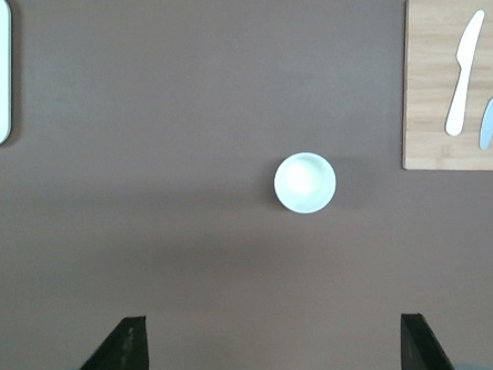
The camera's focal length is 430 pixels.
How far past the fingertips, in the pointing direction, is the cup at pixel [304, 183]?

43.7 centimeters

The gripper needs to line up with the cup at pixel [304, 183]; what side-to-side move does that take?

1.8 centimeters right

